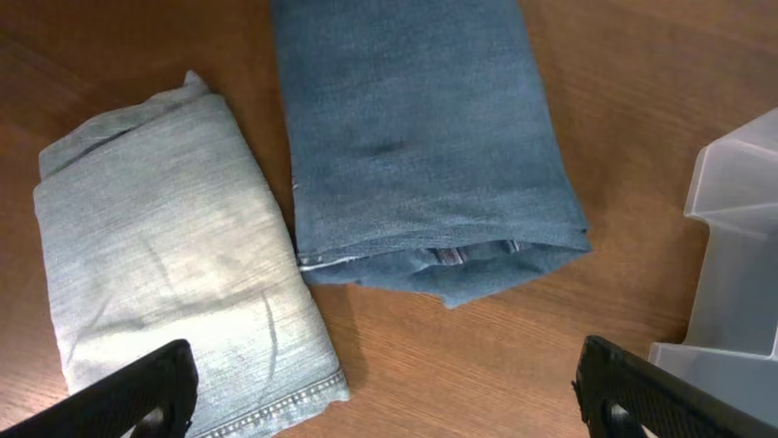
To be in line with the pale grey cloth at (x=172, y=268), the fingertips should slide 14.6 cm to the left.
The lateral offset of the blue cloth at (x=439, y=213) from the gripper fingertips is 3.1 cm to the right.
Counting only the direction the gripper points, the blue cloth at (x=439, y=213) is ahead of the jaw tips by 15.6 cm.
